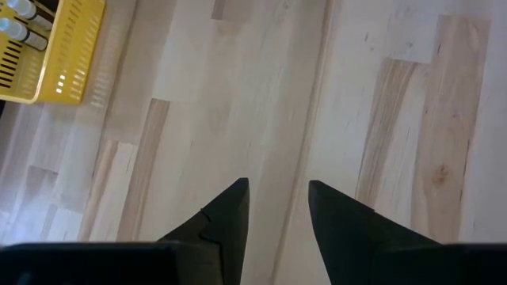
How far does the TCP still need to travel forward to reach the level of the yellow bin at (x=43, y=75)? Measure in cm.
14cm

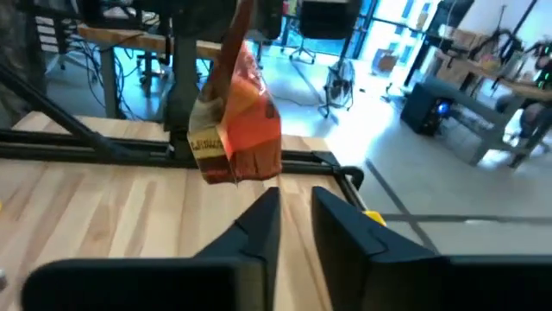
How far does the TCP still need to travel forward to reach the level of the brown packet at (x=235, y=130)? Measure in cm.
3cm

